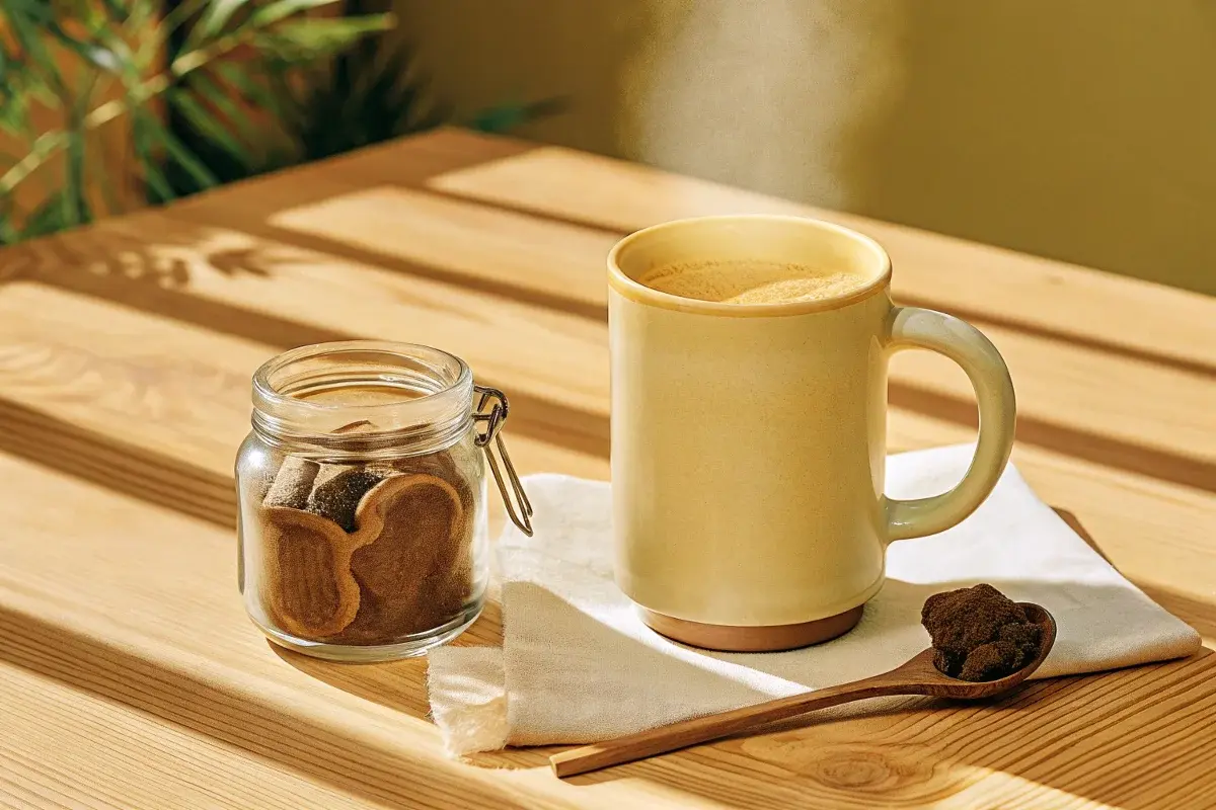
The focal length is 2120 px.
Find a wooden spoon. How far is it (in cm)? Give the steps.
Position in the image: (801, 705)
Edge pixels: (552, 762), (1052, 643)
Apparent span = √((1052 − 552)² + (762 − 643)²) = 514 px
Physical span ≈ 13.5 cm
Distance = focal length × physical span / apparent span = 2120 × 13.5 / 514 = 55.7 cm
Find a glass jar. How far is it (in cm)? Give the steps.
Position in the image: (367, 498)
Edge pixels: (346, 658), (389, 342)
Apparent span = √((389 − 346)² + (658 − 342)²) = 319 px
Physical span ≈ 8.9 cm
Distance = focal length × physical span / apparent span = 2120 × 8.9 / 319 = 59.1 cm
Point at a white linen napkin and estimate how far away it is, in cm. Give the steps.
Position in the image: (667, 682)
Edge pixels: (436, 658), (1190, 628)
Apparent span = √((1190 − 436)² + (658 − 628)²) = 755 px
Physical span ≈ 21.4 cm
Distance = focal length × physical span / apparent span = 2120 × 21.4 / 755 = 60.1 cm
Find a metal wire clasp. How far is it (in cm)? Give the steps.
Position in the image: (497, 437)
Edge pixels: (479, 385), (528, 536)
Apparent span = √((528 − 479)² + (536 − 385)²) = 159 px
Physical span ≈ 4.7 cm
Distance = focal length × physical span / apparent span = 2120 × 4.7 / 159 = 62.7 cm
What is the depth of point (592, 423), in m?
0.772
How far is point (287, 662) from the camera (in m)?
0.601
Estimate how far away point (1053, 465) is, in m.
0.739
